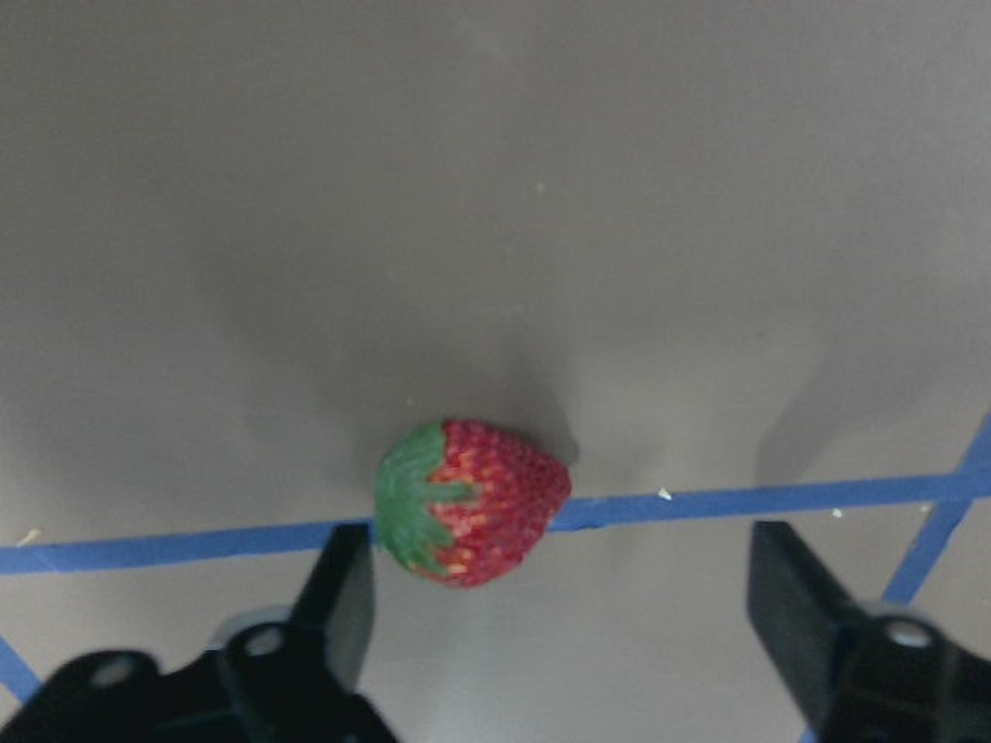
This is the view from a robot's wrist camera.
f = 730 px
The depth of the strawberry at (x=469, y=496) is 13 centimetres.
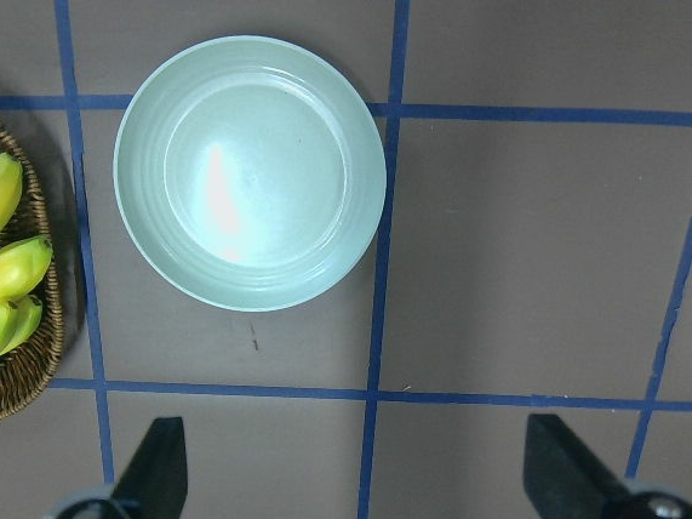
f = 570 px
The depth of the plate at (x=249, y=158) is 42 centimetres.
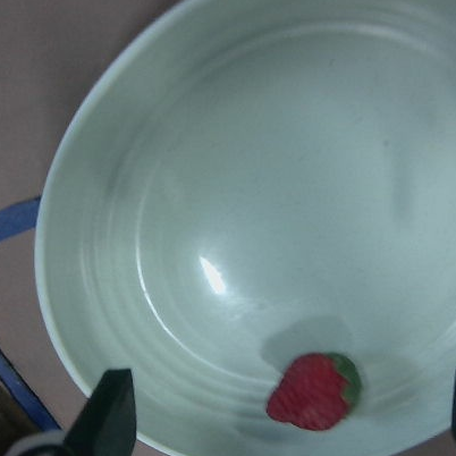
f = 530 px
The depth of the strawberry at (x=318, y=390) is 22 centimetres.
